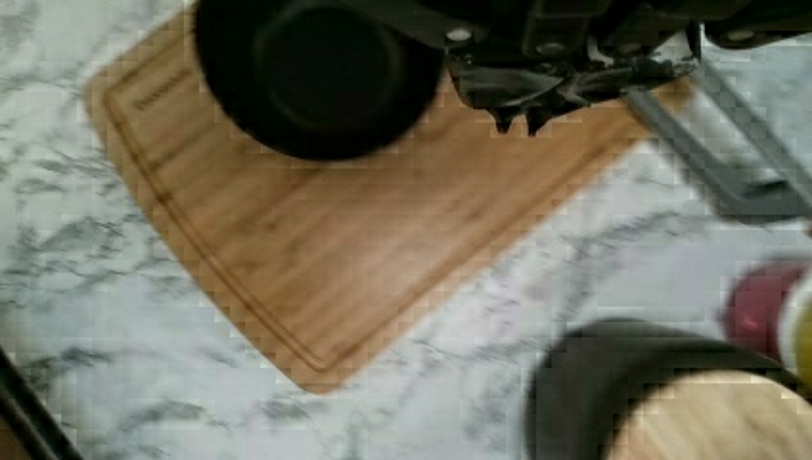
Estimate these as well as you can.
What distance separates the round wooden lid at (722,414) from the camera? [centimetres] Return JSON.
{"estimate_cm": 32.4}
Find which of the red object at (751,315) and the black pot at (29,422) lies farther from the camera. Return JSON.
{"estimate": "red object"}
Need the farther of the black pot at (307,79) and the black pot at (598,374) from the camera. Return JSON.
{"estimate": "black pot at (307,79)"}
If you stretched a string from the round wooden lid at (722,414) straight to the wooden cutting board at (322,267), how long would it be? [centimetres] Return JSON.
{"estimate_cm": 27.7}
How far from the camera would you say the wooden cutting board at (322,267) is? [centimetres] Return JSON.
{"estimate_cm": 44.6}
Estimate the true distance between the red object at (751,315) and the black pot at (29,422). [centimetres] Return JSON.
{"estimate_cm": 50.0}
